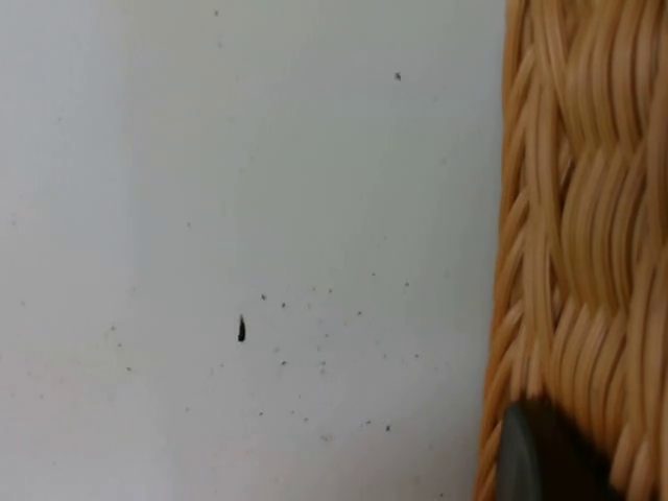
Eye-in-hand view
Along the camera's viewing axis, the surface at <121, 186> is 5 in out.
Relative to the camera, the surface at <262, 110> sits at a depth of 6 in.
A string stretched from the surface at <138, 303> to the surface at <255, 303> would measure 1 in.
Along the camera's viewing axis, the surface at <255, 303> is 6 in out.
